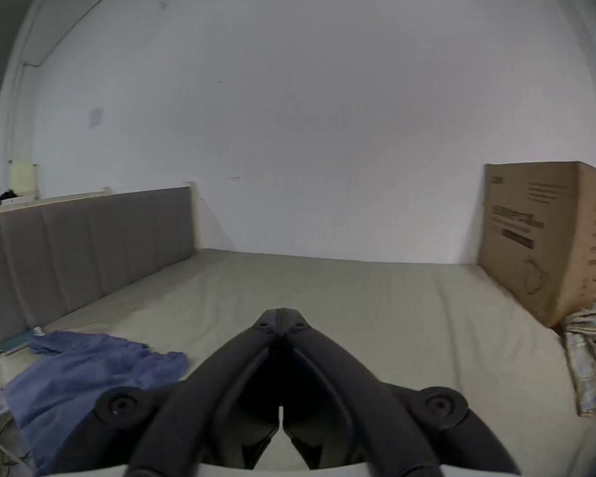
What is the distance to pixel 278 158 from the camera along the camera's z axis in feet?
3.419

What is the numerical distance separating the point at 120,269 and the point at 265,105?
0.973 metres

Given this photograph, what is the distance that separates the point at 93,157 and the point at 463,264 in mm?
2667

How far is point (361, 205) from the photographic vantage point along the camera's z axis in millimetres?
1018

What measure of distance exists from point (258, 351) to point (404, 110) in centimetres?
110.4

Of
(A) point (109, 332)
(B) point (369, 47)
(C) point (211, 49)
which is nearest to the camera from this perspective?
(A) point (109, 332)

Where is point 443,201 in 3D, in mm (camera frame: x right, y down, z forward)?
(679, -155, 927)

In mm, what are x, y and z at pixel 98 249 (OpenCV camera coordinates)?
(-680, 57, 592)

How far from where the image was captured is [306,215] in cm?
108.6

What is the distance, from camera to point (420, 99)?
32.33 inches

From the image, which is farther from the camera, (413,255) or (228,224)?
(228,224)

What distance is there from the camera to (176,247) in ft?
3.353

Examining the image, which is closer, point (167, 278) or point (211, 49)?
point (167, 278)

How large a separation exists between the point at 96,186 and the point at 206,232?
121.7 cm

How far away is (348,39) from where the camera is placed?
31.63 inches

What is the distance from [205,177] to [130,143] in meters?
0.722

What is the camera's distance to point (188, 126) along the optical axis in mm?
1095

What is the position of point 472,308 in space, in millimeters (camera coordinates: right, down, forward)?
(568, 237, 594)

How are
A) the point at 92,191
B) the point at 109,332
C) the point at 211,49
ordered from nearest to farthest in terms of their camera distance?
the point at 109,332 < the point at 211,49 < the point at 92,191

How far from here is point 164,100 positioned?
1.081m

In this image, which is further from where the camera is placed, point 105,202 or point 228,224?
point 228,224

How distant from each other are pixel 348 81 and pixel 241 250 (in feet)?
3.303

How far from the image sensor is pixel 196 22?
35.38 inches
